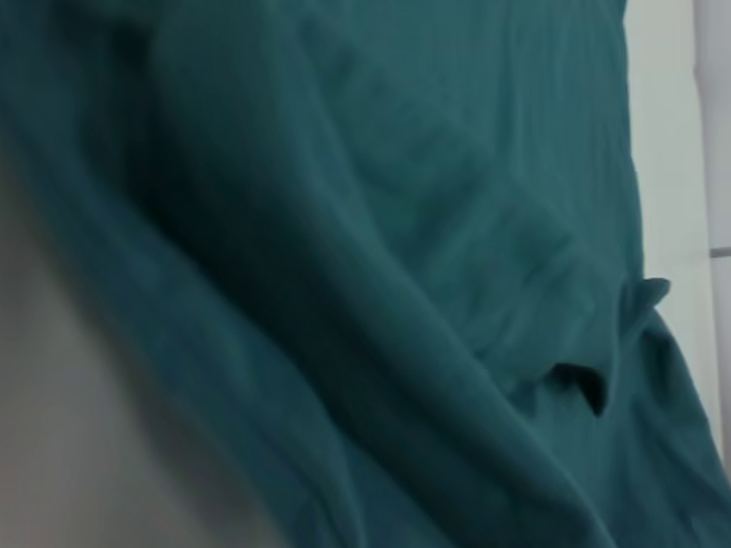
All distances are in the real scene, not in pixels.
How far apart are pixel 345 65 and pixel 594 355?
0.25 meters

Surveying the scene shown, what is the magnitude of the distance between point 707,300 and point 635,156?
0.819ft

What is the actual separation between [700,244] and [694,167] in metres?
0.07

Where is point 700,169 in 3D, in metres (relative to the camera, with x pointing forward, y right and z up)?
(0.913, 0.327, 0.103)

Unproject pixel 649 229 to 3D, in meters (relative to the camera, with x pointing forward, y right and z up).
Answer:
(0.707, 0.214, 0.034)

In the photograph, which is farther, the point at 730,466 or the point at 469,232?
the point at 730,466

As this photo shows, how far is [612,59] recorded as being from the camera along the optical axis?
24.69 inches

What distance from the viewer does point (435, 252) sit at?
14.70 inches

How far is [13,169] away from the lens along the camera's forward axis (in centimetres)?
20.6

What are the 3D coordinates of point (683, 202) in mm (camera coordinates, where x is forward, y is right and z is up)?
(833, 283, 63)

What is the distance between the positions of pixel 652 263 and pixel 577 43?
0.21 m

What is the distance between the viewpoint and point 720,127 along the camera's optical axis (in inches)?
35.55

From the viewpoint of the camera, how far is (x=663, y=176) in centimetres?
77.3

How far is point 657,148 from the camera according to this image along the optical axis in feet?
2.51

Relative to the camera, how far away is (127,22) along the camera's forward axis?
0.748 feet

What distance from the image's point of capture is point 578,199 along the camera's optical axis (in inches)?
21.10

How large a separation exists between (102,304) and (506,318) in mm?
237

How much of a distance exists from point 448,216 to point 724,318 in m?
0.58

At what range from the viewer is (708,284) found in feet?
2.92
